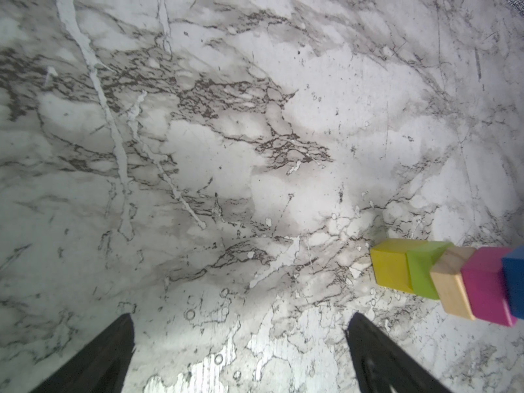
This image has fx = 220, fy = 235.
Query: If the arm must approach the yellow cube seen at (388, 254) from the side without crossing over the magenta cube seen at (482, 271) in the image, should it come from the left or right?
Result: left
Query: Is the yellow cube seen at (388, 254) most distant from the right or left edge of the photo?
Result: left
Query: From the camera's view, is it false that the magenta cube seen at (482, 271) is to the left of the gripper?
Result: yes
